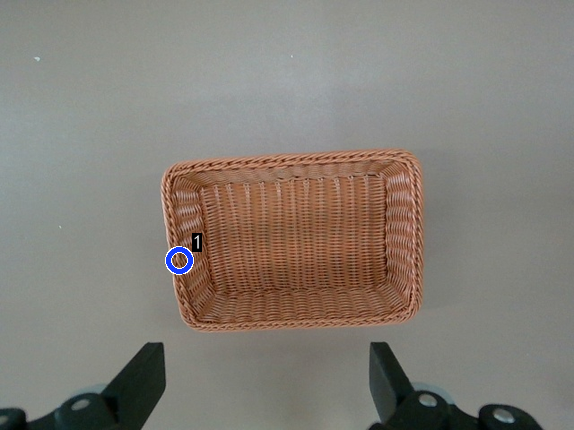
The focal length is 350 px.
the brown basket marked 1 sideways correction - Left: 5.5 inches.
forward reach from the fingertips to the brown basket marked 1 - 12.2 inches.
